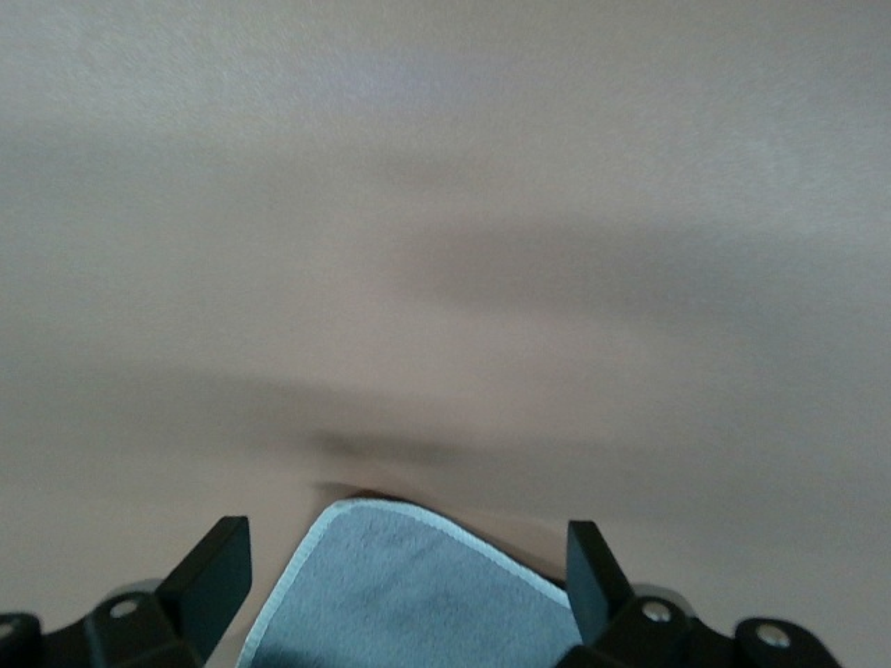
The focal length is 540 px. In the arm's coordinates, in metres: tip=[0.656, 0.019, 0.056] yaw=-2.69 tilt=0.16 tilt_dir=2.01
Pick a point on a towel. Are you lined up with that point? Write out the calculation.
Towel: pixel (387, 585)
Going straight down, the gripper lands at: (421, 444)
Error right in the image ≈ -0.016 m
Error up in the image ≈ -0.068 m
Image right, in the arm's axes = (cos(yaw), sin(yaw)) = (cos(-2.69), sin(-2.69)) = (-0.900, -0.436)
Image up, in the arm's axes = (-sin(yaw), cos(yaw)) = (0.436, -0.900)
Move = error right × image right + error up × image up = -0.016 × (-0.900, -0.436) + (-0.068) × (0.436, -0.900) = (-0.015, 0.068) m
Goal = tip + move = (0.656, 0.019) + (-0.015, 0.068) = (0.641, 0.087) m
Distance to move = √((-0.015)² + 0.068²) = 0.070 m
Lined up (within 0.02 m)? 0.070 ≥ 0.02, so no
